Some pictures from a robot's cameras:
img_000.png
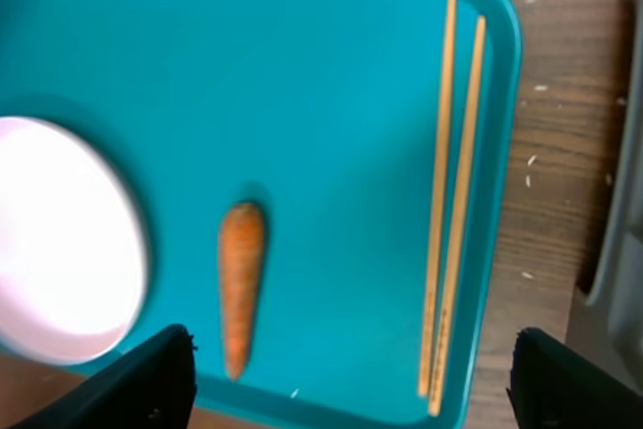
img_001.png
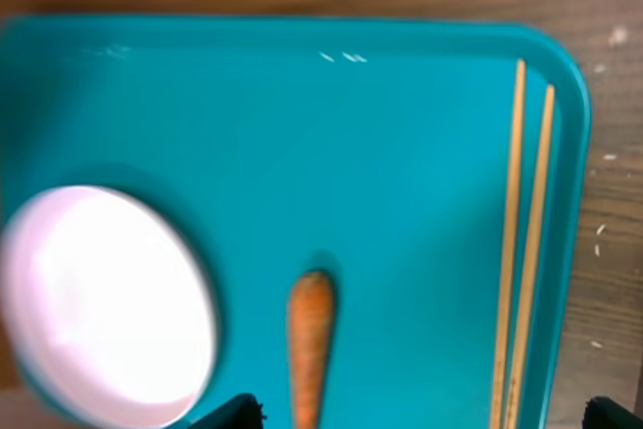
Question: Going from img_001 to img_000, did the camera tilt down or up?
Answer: down

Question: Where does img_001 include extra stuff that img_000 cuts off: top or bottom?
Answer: top

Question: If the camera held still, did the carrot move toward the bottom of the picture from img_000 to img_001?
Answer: yes

